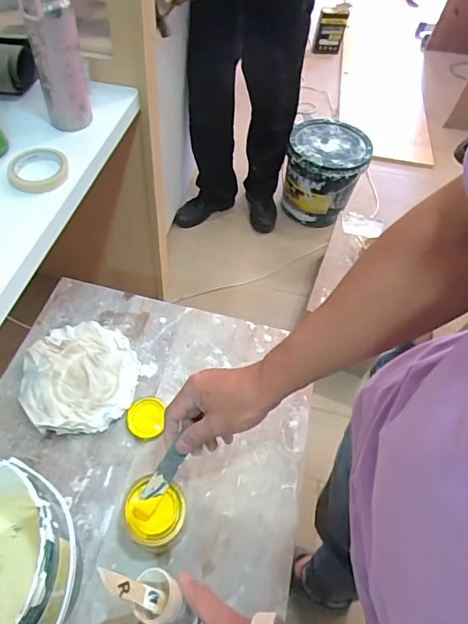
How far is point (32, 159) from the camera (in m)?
0.70
